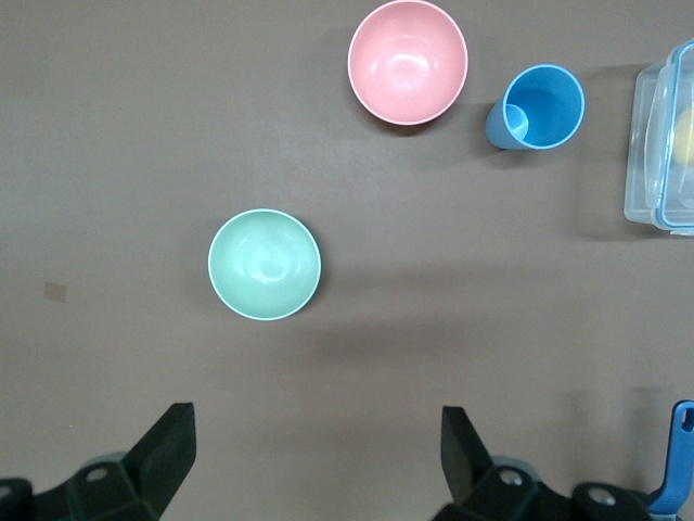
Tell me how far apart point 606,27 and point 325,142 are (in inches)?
14.70

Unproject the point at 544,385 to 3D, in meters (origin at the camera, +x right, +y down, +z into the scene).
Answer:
(0.267, 0.169, 0.570)

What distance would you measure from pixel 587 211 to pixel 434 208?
0.20 metres

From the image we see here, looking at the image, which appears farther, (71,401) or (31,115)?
(71,401)

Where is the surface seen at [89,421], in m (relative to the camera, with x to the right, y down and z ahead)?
(-0.368, 0.225, 0.587)

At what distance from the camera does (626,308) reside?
21.85 inches

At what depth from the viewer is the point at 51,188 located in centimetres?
54.6

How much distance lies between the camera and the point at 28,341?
573 mm

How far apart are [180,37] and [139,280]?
317 mm

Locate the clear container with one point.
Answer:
(662, 142)

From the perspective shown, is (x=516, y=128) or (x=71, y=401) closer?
(x=516, y=128)

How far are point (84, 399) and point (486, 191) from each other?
619 mm

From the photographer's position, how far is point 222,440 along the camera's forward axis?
0.59 m

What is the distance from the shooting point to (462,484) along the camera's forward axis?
11.9 cm

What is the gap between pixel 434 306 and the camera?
1.833 ft

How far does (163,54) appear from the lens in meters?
0.52

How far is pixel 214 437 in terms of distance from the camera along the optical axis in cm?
58.8

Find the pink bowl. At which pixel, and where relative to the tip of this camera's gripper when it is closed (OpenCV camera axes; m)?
[408, 61], offset (0.081, -0.302, 0.341)

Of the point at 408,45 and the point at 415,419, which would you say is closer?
the point at 408,45
